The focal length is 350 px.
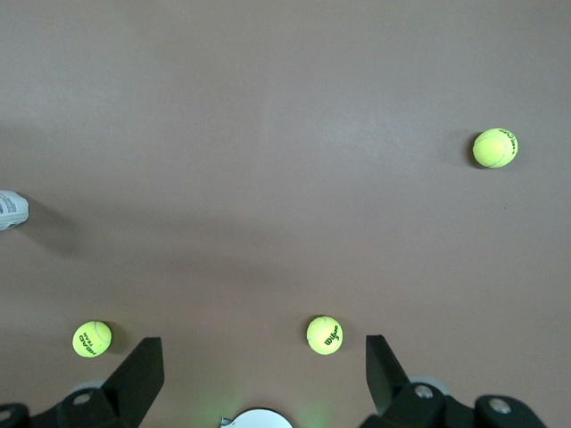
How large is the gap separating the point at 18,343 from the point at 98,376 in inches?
7.32

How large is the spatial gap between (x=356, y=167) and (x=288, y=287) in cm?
26.8

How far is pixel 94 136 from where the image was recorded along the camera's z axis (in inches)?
26.08

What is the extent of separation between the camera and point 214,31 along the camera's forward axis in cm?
62.3

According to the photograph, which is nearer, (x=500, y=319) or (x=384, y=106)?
(x=384, y=106)

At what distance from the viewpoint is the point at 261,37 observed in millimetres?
621

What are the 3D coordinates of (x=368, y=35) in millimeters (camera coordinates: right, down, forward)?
(143, -321, 610)

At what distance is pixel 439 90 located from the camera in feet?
2.02

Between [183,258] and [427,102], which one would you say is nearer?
[427,102]

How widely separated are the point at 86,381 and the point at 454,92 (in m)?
0.95

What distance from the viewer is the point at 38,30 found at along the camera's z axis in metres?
0.64

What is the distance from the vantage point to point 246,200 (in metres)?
0.67

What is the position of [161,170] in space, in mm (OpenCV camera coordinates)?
(-243, -86, 665)

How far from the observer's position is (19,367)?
2.440ft

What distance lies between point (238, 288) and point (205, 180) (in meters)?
0.22

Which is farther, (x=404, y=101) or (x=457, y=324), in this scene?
(x=457, y=324)

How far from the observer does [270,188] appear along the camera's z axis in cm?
66.0

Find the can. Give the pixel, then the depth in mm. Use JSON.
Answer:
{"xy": [12, 209], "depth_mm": 641}
